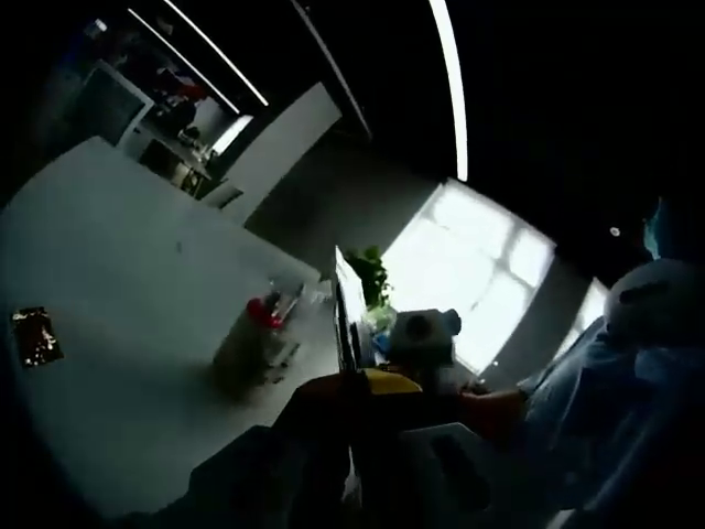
<question>Need depth of the surface at column 303, row 256 from the camera. Report lengths in metres. Number only.</question>
<answer>3.05</answer>
<question>Pick the nearer of the surface at column 432, row 228 and the surface at column 272, row 311.</question>
<answer>surface at column 272, row 311</answer>
<question>Between the surface at column 543, row 314 and the surface at column 243, row 174, which is at greater depth?</question>
<answer>surface at column 243, row 174</answer>
